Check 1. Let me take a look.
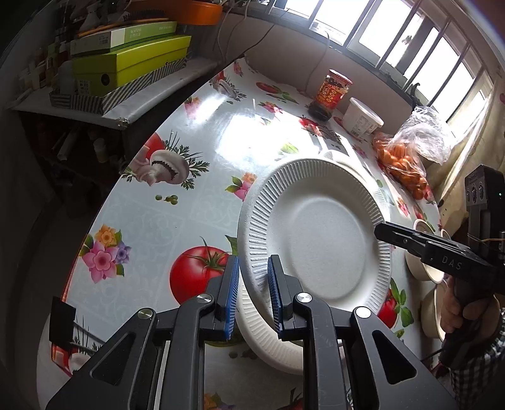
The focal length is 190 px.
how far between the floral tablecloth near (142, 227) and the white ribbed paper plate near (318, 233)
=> About 16.7 centimetres.
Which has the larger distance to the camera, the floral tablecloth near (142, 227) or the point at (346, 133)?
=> The point at (346, 133).
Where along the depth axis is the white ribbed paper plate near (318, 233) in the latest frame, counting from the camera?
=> About 16.2 centimetres.
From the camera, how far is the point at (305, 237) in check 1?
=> About 15.6 centimetres.
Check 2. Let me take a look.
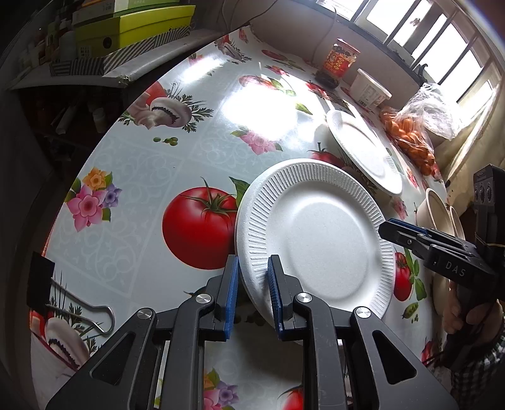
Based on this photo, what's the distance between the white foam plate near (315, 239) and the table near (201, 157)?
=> About 12.6 centimetres.
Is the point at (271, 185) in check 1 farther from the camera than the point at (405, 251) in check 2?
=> Nope.
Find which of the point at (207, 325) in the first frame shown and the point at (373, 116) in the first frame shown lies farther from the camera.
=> The point at (373, 116) in the first frame shown.
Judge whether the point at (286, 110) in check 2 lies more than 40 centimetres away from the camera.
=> Nope.
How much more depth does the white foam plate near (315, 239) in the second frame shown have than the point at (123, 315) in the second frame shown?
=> About 6.2 centimetres.
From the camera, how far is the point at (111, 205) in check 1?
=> About 16.3 centimetres.
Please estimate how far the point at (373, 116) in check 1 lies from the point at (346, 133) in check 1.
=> About 9.8 centimetres.
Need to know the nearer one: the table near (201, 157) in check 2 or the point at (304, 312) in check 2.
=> The point at (304, 312) in check 2.
